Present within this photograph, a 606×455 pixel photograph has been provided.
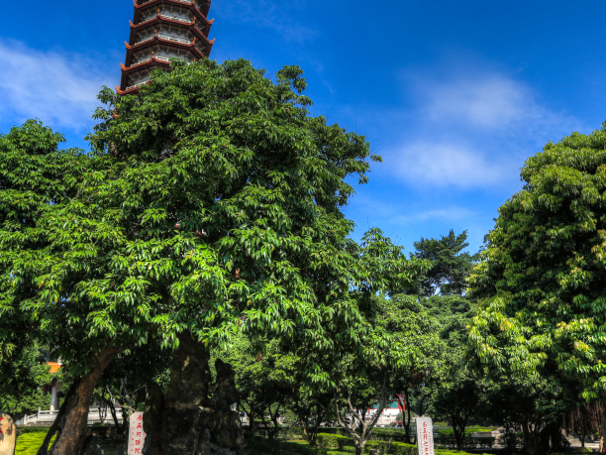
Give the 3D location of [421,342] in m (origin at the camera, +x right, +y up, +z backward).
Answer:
(5.66, -5.51, -24.52)

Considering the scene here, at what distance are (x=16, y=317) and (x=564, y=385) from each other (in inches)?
544

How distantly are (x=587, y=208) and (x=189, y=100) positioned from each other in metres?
9.96

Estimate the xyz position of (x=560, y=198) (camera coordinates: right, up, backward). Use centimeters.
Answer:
(663, 73, -1334)

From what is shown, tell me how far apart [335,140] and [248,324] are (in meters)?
12.8

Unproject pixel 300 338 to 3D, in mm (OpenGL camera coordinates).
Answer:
(-50, -2175, -10031)

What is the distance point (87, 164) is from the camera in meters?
12.4

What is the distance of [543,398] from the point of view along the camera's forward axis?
24.4 m

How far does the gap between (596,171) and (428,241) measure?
45788 millimetres

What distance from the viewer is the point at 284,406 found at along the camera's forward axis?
3309cm

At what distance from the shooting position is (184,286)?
789 centimetres

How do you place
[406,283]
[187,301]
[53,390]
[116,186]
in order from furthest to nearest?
[53,390], [406,283], [116,186], [187,301]

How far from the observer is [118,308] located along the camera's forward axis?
321 inches

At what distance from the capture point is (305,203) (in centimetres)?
1043

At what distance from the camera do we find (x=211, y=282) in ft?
26.5

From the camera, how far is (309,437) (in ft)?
103

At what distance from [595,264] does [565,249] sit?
1.07m

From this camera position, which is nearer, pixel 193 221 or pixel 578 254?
pixel 193 221

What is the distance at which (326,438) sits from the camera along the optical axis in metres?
32.6

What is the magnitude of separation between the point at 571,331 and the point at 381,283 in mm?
4920

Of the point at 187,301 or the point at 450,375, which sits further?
the point at 450,375

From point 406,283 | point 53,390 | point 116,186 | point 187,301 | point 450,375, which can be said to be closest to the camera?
point 187,301

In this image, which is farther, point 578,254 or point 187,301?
point 578,254
